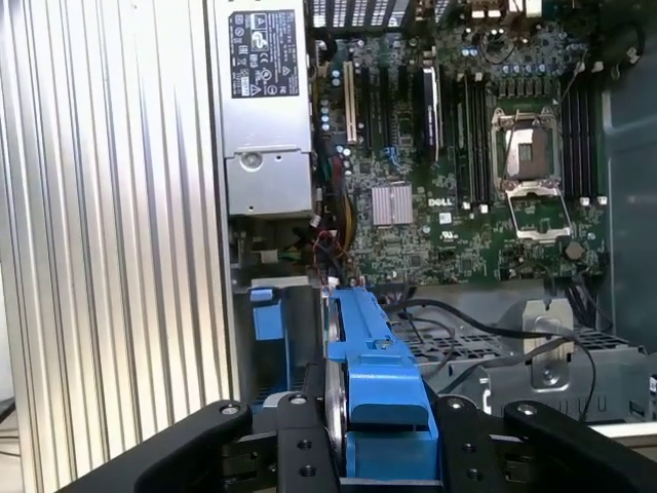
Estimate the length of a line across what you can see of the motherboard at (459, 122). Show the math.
Physical size ≈ 28.9 cm
Endpoints: (453, 25), (471, 280)
Size in pixels = √((471 − 453)² + (280 − 25)²) = 256 px
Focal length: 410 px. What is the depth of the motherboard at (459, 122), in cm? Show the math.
Distance = focal length × physical size ÷ size in pixels = 410 × 28.9 ÷ 256 = 46.3 cm
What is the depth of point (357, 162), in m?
0.457
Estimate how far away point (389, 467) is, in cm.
9.2
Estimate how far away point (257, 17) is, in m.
0.303
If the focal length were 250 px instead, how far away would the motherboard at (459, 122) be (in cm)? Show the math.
Distance = focal length × physical size ÷ size in pixels = 250 × 28.9 ÷ 256 = 28.2 cm
